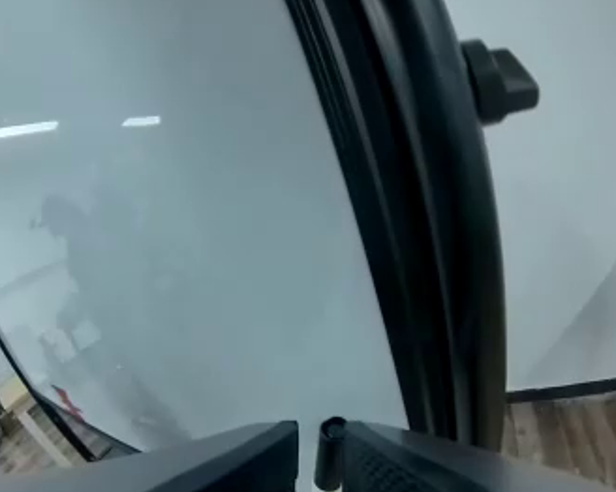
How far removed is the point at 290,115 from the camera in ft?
0.305

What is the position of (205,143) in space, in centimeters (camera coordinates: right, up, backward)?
(-4.1, 4.1, -10.9)

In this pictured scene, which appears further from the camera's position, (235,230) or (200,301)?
(200,301)

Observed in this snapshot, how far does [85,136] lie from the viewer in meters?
0.137

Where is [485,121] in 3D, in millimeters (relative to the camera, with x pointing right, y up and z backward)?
(46, 34, -66)

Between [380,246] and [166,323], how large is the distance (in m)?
0.138

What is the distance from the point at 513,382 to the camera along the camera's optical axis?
3.033ft

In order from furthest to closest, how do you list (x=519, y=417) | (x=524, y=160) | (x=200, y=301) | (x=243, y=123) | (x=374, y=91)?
1. (x=519, y=417)
2. (x=524, y=160)
3. (x=200, y=301)
4. (x=243, y=123)
5. (x=374, y=91)

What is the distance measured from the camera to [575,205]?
0.696 metres

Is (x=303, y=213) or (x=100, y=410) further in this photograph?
(x=100, y=410)

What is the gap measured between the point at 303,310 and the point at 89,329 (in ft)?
0.738

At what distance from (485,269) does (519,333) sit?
3.707 ft

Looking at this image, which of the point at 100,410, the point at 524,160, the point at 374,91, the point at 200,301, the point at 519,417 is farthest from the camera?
the point at 519,417

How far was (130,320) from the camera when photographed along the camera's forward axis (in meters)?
0.176

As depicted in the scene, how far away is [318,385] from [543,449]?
175.6 centimetres

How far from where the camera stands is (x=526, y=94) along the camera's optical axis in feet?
0.193

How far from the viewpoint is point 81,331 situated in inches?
8.85

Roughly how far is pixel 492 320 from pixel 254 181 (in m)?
0.094

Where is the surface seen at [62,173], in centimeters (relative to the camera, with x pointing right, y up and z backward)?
(-16.3, 5.3, -15.7)

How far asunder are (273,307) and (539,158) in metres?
0.973

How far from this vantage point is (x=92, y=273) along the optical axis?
177 millimetres

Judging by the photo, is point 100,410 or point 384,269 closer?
point 384,269

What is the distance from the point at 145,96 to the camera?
11.3 cm
